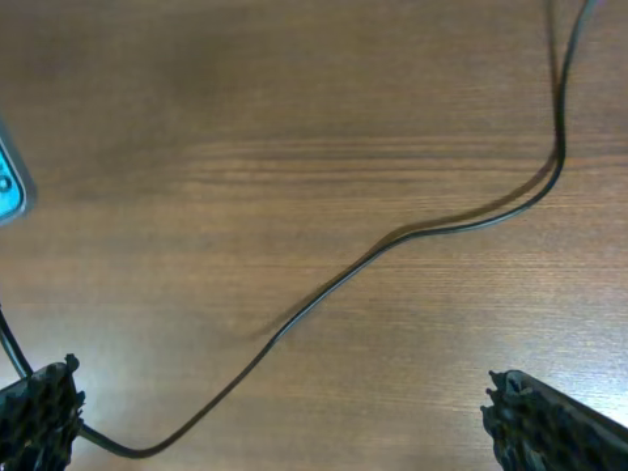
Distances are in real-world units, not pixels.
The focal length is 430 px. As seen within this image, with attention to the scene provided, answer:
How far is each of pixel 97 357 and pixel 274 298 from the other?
0.171m

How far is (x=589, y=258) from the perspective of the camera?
0.323 meters

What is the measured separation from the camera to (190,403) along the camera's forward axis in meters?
0.351

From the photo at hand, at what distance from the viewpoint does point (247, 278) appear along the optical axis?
35.3 centimetres

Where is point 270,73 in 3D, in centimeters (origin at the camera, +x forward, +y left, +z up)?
(36.7, 3.9, 14.1)

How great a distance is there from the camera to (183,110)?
37.4 cm

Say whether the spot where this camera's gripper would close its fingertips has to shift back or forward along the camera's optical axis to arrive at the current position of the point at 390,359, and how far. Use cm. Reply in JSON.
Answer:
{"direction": "forward", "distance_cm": 23.9}

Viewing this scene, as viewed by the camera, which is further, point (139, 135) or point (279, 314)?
point (139, 135)

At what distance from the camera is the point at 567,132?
0.332 metres

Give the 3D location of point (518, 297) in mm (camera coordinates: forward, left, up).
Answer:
(326, -151, -46)

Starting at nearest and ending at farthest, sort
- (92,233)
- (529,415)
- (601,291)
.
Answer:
(529,415) < (601,291) < (92,233)

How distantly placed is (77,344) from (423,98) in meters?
0.368

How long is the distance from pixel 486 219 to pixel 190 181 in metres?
0.245

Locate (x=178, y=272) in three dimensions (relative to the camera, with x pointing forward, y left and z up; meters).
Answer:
(0.362, 0.118, -0.032)

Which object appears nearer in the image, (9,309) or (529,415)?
(529,415)

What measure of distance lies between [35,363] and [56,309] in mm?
54

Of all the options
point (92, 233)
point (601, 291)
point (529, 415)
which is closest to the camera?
point (529, 415)

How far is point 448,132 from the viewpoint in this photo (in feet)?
1.124

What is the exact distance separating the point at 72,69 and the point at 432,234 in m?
0.369

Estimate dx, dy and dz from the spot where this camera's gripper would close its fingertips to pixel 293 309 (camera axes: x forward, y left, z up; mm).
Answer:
(252, 10, -25)

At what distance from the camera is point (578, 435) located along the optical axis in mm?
71

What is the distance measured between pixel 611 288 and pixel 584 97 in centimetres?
14.3

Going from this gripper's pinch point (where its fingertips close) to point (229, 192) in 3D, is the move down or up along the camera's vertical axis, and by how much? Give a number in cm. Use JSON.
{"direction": "up", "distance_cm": 7.1}

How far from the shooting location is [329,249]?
347mm

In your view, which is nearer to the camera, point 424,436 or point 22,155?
point 424,436

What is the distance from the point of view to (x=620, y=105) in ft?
1.080

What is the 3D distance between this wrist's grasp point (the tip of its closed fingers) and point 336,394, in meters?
0.260
